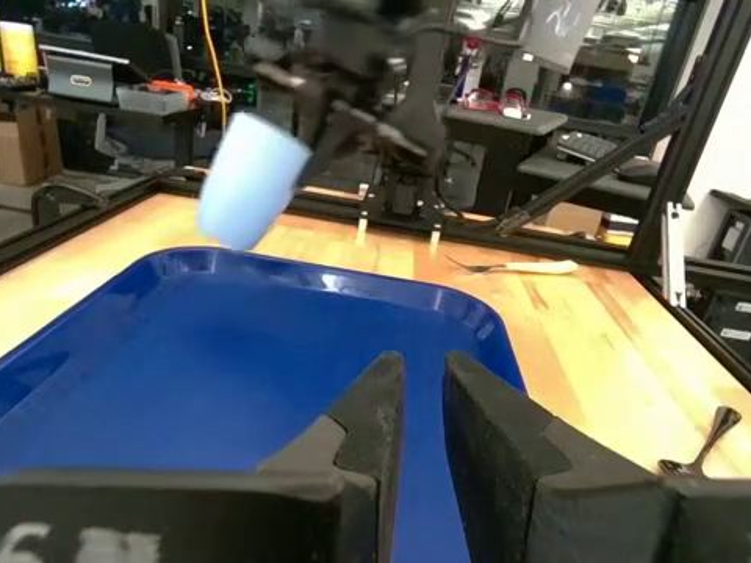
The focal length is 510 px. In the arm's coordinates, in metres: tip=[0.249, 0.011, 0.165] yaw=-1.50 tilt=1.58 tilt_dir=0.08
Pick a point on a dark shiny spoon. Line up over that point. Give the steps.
Dark shiny spoon: pixel (725, 416)
Where the gripper would land: below the image
Gap right in the image: about 0.322 m
Gap up in the image: about 0.277 m
Image right, in the arm's axes = (cos(yaw), sin(yaw)) = (cos(-1.50), sin(-1.50)) = (0.071, -0.997)
Image up, in the arm's axes = (-sin(yaw), cos(yaw)) = (0.997, 0.071)
Move = gap right * image right + gap up * image up = 0.322 * (0.071, -0.997) + 0.277 * (0.997, 0.071) = (0.299, -0.301) m
Target = tip + move = (0.249, 0.011) + (0.299, -0.301) = (0.548, -0.290) m
Distance to move = sqrt(0.299^2 + (-0.301)^2) = 0.424 m
Already lined up (within 0.02 m)? 0.424 >= 0.02, so no
